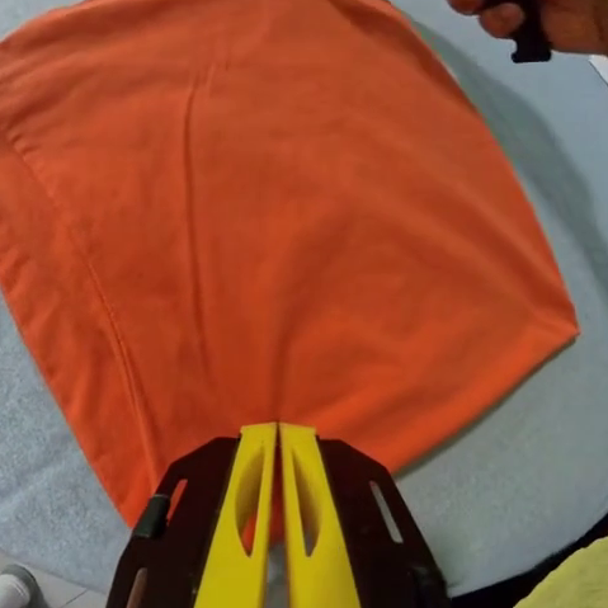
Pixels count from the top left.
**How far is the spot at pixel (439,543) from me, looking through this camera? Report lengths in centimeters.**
Looks like 22.1 cm.

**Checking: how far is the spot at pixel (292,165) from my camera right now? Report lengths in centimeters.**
Close to 23.1 cm.

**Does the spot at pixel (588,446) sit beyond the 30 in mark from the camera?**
Nope

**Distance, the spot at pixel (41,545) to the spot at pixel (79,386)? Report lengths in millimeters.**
113 mm or so.

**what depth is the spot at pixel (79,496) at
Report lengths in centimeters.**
About 16.8 cm.

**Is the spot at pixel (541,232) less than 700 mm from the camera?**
Yep

